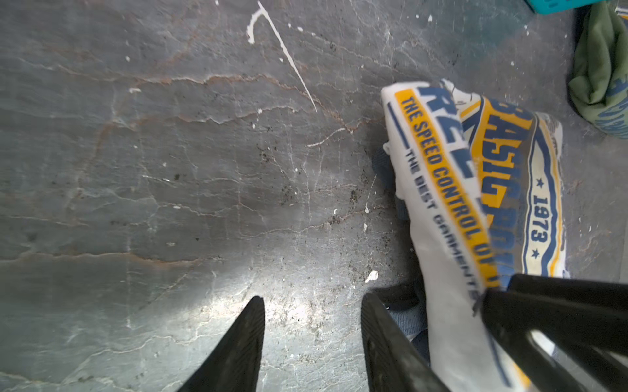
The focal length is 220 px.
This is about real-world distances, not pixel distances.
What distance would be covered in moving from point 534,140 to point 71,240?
295 millimetres

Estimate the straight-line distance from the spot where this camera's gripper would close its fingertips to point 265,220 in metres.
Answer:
0.06

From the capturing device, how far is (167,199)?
0.12 m

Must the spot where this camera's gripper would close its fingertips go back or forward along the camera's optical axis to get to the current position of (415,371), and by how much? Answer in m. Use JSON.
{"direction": "back", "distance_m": 0.045}

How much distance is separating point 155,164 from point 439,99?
0.16 meters

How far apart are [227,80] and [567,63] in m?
0.47

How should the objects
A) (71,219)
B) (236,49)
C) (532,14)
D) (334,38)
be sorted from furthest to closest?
(532,14) → (334,38) → (236,49) → (71,219)

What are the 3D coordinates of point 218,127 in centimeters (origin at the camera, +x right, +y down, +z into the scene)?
(-5.5, -3.4, 12.7)

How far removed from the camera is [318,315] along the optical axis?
15.4cm

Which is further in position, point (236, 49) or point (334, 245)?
point (334, 245)

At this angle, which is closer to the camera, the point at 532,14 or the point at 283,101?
the point at 283,101

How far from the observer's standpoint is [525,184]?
16.4 cm

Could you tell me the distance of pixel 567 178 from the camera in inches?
12.38

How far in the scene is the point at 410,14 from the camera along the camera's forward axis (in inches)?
7.39

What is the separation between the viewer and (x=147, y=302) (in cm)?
11.4

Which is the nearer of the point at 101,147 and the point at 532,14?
the point at 101,147

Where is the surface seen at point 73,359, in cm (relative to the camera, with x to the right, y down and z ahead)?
(-11.2, 7.5, 10.3)

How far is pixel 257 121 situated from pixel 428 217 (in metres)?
0.12

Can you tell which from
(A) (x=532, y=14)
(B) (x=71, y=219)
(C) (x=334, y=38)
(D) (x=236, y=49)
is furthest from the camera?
(A) (x=532, y=14)

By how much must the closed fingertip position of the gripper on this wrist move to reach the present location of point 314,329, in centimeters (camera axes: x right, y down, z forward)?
(0.1, 4.1, 5.8)

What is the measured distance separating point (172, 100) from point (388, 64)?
157 mm

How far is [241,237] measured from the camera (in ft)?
0.44

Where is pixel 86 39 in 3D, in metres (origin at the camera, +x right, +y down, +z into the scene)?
(-0.107, -0.067, 0.104)

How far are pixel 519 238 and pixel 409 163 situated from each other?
0.331ft

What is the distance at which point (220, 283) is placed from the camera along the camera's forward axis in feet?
0.42

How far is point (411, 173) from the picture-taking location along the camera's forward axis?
13.0 centimetres

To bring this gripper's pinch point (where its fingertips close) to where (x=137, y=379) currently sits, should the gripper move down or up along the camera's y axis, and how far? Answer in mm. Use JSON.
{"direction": "down", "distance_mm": 41}
